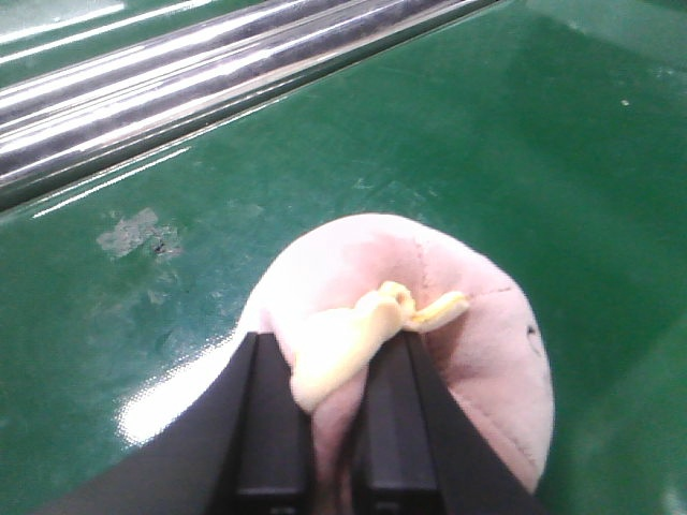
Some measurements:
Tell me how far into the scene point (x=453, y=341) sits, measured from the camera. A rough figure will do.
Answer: 11 cm
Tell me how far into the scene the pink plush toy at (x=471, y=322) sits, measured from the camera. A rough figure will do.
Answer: 11 cm
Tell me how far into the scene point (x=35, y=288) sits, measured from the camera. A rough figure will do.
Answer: 20 cm
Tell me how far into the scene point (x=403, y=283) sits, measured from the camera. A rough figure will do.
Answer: 11 cm
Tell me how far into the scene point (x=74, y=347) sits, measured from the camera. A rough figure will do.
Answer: 18 cm
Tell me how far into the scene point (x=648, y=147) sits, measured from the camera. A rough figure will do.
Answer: 24 cm
